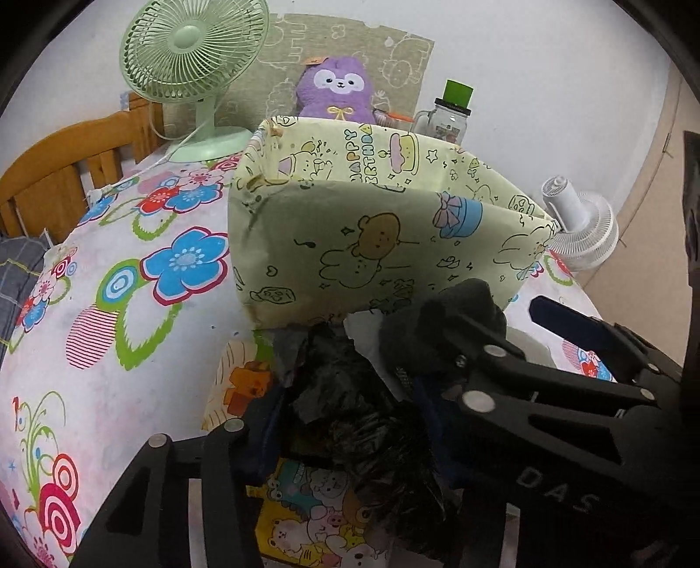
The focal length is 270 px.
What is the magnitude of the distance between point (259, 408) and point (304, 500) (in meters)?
0.04

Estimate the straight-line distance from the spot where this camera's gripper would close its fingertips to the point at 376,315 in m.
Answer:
0.04

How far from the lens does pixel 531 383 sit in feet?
0.20

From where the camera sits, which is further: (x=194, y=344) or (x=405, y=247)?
(x=194, y=344)

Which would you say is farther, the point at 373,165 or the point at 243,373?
the point at 373,165

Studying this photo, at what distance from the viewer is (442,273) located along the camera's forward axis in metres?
0.14

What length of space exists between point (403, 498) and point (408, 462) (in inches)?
0.52

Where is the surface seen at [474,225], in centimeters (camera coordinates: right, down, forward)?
(5.9, -3.9, 11.7)

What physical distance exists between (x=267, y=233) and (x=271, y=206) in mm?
12

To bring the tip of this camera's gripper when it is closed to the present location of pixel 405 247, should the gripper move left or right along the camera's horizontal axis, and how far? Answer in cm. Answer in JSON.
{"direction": "right", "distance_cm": 2.4}

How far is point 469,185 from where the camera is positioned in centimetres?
21.5

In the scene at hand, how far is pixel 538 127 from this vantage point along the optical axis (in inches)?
19.55

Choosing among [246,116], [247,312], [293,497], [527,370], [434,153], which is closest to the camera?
[527,370]

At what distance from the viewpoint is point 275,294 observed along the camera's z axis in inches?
5.08

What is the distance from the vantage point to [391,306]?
6.22 inches

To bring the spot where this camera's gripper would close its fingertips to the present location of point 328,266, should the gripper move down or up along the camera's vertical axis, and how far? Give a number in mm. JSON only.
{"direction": "up", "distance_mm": 52}

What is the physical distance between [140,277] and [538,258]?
30.5 centimetres

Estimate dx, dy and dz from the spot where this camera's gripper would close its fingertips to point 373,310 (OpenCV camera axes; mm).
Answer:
(12, -32, 25)

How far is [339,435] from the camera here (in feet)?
0.29

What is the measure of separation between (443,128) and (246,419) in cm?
52.9

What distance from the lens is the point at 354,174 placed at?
0.758 feet

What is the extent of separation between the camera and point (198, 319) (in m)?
0.16

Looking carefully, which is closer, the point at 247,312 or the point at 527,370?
the point at 527,370

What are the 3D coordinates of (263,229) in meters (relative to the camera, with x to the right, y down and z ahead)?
(-0.034, -0.029, 0.097)

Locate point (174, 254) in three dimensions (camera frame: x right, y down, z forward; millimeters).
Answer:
(-154, -44, 192)

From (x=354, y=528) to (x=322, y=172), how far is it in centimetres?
25.8

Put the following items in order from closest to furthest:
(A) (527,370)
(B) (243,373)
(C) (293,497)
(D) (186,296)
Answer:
1. (A) (527,370)
2. (C) (293,497)
3. (B) (243,373)
4. (D) (186,296)
